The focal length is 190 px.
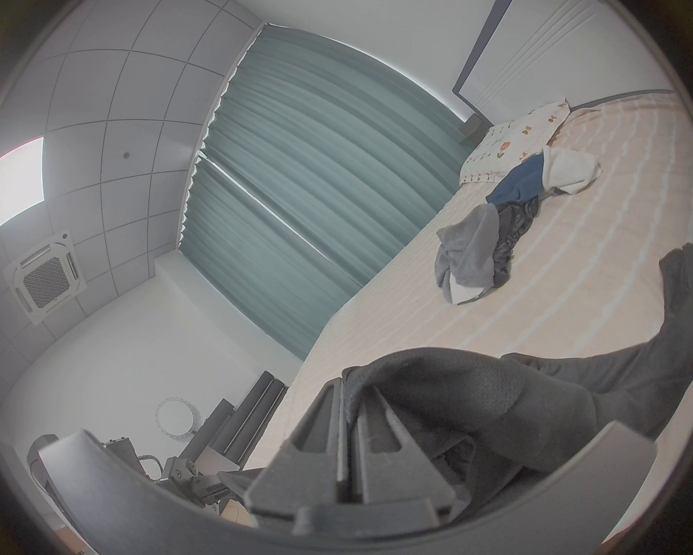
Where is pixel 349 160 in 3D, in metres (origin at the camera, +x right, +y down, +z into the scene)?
(0.025, -0.986, 1.467)

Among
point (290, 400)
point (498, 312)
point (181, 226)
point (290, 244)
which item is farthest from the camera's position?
point (181, 226)

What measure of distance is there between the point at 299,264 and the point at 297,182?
837mm

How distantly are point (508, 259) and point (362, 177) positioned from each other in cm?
142.2

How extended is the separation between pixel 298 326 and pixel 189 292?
1.726 metres

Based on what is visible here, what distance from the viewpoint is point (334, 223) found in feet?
5.720

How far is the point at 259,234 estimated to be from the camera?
200.7 cm

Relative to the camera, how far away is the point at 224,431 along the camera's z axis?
1505 mm

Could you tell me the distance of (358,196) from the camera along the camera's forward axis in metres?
1.582

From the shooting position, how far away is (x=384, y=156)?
1389 mm

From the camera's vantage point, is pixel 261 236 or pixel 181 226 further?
pixel 181 226

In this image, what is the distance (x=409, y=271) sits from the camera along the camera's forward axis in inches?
35.26

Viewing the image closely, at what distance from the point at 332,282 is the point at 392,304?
4.156 feet

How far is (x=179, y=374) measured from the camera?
1798mm

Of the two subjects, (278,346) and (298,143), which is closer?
(298,143)

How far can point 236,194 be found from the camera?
185.6 centimetres

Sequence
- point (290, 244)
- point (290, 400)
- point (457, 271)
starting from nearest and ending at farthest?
point (457, 271)
point (290, 400)
point (290, 244)

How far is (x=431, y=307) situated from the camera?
52.3cm

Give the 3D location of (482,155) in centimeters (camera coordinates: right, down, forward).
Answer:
(66.4, -59.5, 72.0)

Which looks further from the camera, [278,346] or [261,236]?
[278,346]

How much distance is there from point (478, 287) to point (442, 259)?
0.163 metres

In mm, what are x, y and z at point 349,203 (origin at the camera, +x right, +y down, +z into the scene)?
(27, -653, 1626)

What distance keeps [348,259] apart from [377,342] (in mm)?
1276
